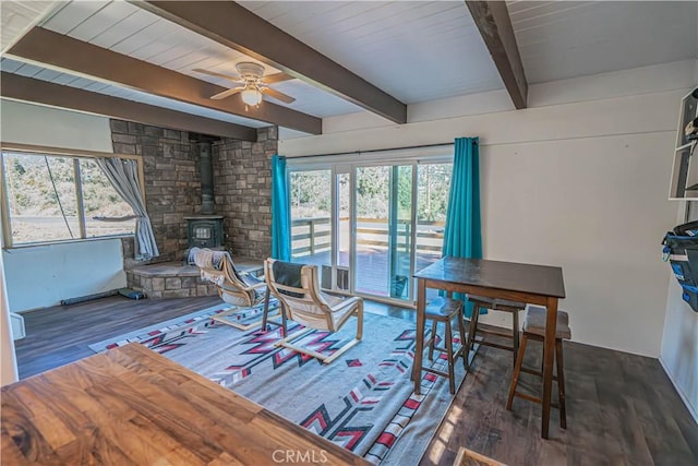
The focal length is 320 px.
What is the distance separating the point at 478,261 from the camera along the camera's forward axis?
9.52 feet

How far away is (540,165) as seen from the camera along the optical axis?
334cm

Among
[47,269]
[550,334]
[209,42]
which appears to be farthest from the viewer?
[47,269]

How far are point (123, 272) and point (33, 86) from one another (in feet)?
9.21

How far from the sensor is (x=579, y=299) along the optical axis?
3.26 m

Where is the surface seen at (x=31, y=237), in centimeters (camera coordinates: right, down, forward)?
(-418, 6, 423)

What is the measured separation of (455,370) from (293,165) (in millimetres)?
3792

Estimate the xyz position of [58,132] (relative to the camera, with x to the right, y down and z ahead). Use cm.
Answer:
(-387, -134, 429)

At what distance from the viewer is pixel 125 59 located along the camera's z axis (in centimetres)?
271

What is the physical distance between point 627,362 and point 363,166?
3.52m

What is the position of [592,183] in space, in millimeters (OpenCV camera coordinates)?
(2360, -475, 3117)

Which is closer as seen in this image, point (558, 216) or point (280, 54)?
point (280, 54)

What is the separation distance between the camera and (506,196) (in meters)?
3.55

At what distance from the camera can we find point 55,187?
14.5 feet

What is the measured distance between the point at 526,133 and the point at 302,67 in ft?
7.88

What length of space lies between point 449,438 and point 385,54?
2.82 metres

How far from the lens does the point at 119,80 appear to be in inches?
106

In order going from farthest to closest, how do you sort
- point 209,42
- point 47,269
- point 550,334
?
point 47,269 > point 209,42 > point 550,334

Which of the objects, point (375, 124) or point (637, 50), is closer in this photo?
point (637, 50)

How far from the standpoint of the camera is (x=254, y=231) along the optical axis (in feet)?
19.2

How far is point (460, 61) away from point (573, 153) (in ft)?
4.83

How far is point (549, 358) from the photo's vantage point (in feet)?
6.52

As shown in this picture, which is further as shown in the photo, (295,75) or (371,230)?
(371,230)
